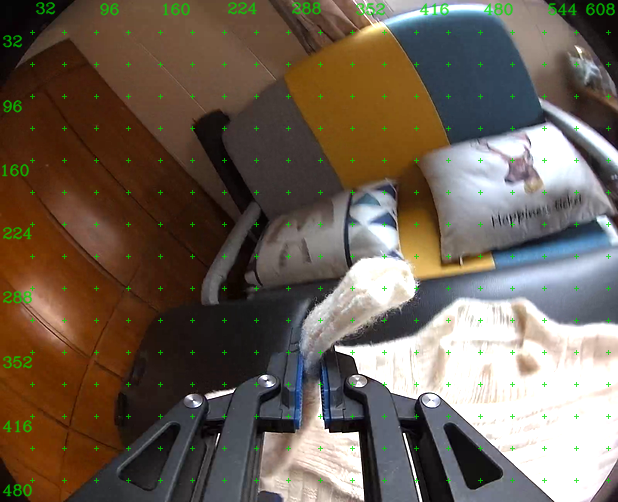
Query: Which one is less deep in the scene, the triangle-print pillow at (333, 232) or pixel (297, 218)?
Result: the triangle-print pillow at (333, 232)
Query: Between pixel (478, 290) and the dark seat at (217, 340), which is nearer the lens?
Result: pixel (478, 290)
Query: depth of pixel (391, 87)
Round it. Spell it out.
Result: forty-nine centimetres
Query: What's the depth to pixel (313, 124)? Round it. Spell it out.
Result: sixty-five centimetres
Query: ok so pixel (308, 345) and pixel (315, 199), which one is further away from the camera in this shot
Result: pixel (315, 199)
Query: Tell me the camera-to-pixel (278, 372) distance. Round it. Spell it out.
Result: nine centimetres
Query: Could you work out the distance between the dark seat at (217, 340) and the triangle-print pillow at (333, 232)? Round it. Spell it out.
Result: thirty-nine centimetres
